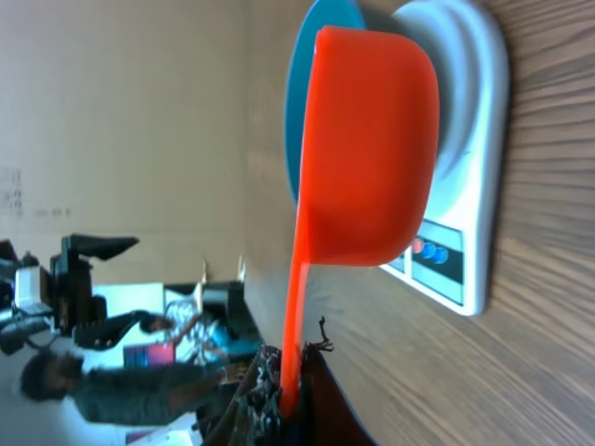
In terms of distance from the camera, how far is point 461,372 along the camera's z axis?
1.002ft

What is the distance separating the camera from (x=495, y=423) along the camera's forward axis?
274 millimetres

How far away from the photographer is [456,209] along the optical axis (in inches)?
10.75

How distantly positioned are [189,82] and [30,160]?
0.397 metres

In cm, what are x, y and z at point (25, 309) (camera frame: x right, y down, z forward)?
(-29.8, 9.4, 43.9)

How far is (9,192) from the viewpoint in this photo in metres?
0.888

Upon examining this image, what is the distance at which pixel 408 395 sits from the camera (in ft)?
1.229

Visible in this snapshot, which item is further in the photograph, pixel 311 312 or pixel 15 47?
pixel 15 47

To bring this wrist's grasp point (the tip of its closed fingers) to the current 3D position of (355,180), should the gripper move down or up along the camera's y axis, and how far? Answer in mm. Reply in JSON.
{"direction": "up", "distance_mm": 44}

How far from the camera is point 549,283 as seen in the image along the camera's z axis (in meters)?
0.232

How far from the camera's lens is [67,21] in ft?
2.805

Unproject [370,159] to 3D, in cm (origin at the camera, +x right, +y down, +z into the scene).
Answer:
(1.6, -1.4, 8.8)

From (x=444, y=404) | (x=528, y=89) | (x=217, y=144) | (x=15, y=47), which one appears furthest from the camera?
(x=217, y=144)

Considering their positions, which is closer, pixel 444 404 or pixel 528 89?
pixel 528 89

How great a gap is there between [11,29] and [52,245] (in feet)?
1.547

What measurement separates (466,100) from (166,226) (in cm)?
92.0

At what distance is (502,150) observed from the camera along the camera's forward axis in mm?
262

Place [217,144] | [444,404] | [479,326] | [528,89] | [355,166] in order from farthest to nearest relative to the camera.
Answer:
[217,144]
[444,404]
[479,326]
[528,89]
[355,166]

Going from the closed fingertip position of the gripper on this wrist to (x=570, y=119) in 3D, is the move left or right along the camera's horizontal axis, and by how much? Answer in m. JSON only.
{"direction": "right", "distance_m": 0.150}

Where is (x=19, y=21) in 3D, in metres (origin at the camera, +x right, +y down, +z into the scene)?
(-0.575, -0.416, 0.825)

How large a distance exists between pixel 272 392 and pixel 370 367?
40.8 cm

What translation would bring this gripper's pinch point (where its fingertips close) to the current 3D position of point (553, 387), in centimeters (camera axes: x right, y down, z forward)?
(14.8, 6.1, 13.6)

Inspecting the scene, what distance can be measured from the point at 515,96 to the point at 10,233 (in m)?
1.030

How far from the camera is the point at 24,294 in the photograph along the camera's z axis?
417 millimetres

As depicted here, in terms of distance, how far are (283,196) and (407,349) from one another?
0.445 m

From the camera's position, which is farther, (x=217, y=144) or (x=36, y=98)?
(x=217, y=144)

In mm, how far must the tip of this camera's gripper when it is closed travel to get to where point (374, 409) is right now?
389
